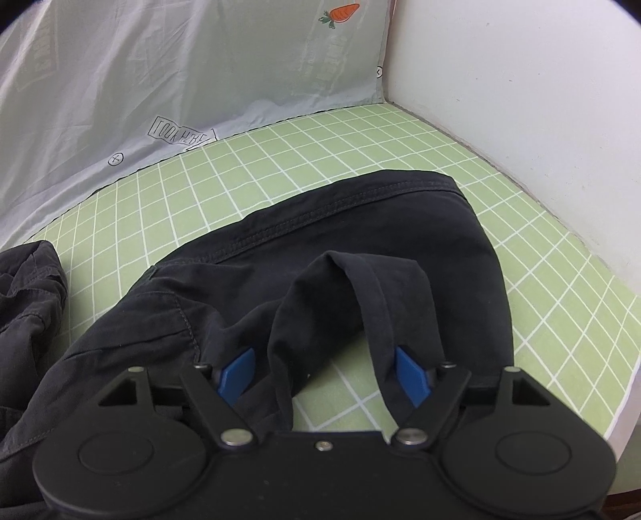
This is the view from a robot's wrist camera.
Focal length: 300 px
In camera coordinates, the spot at pixel [377, 43] has a depth of 41.1 centimeters.
From where the picture was taken, the spot at pixel [511, 168] is about 36.8 centimeters away.
The image puts the spot at pixel [567, 393] at a depth of 18.4 centimeters.
Measured point to point, the spot at pixel [377, 43] and the spot at pixel [503, 387] are 57.1 centimeters apart.
Weighing the spot at pixel [503, 387] against the spot at pixel [324, 113] for camera distance, the nearer is the spot at pixel [503, 387].
From the spot at pixel [324, 113] to the spot at pixel [511, 168] it is 32.8 centimeters.
In this image, the depth of the spot at pixel [249, 109] is roughly 42.7 centimeters.
